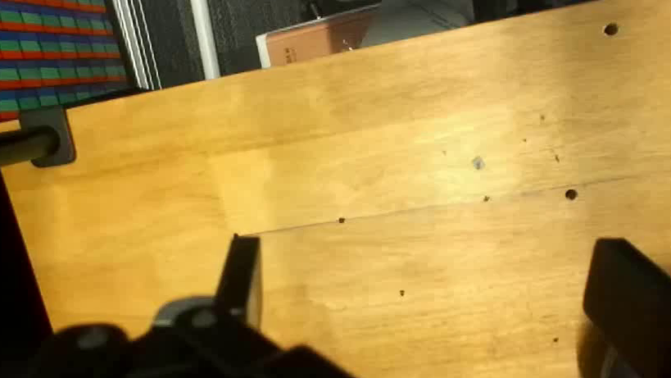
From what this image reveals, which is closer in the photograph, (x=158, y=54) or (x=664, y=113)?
(x=664, y=113)

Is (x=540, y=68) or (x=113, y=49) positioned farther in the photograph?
(x=113, y=49)

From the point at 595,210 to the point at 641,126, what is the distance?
76mm

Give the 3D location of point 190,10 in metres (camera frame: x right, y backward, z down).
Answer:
(-0.298, -1.254, -0.365)

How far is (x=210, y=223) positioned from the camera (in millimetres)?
576

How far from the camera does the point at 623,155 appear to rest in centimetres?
51.1

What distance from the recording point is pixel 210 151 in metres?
0.564

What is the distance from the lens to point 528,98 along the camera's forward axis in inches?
20.31

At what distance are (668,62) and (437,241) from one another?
0.233 meters

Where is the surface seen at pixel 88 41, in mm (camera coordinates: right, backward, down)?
(-433, -1064, -258)

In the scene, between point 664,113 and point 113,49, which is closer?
point 664,113

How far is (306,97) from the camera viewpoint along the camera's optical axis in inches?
21.41

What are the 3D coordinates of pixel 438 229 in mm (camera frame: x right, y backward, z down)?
(93, -544, 37)

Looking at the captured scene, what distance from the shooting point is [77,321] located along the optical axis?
2.011 ft

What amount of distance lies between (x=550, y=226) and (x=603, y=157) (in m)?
0.071

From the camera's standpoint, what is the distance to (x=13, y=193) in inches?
23.60

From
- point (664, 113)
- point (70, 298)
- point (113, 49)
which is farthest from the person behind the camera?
point (113, 49)

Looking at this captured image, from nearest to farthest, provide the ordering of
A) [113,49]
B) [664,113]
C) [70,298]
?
[664,113]
[70,298]
[113,49]

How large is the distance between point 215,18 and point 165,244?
0.778m

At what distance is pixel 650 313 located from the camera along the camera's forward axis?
0.133m

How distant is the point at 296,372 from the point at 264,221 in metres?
0.482

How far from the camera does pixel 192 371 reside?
106mm

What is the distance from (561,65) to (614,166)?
0.316 ft
